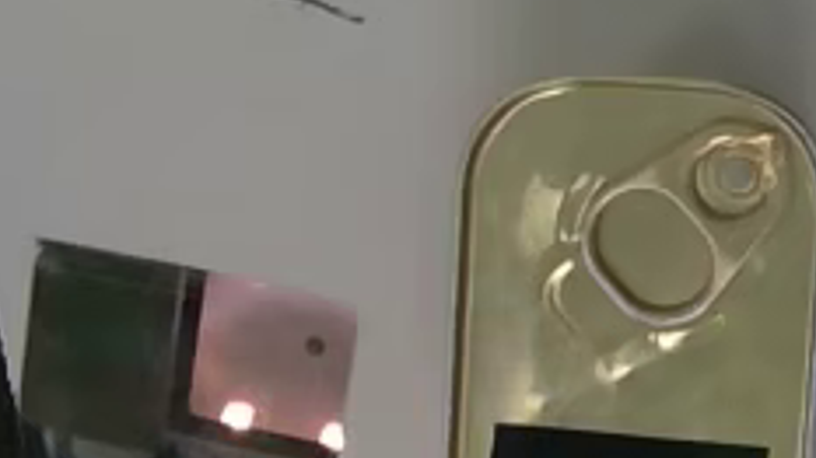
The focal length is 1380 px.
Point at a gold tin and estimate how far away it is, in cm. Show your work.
Location: (639, 270)
Endpoints: (455, 397), (809, 417)
Span in the image = √((809 - 455)² + (417 - 397)²) = 355 px
Physical span ≈ 5.3 cm
Distance = focal length × physical span / span in the image = 1380 × 5.3 / 355 = 20.6 cm
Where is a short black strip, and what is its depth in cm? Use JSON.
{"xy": [537, 456], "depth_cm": 20.8}
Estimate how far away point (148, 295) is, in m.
0.275
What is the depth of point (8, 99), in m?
0.278
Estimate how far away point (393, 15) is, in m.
0.260
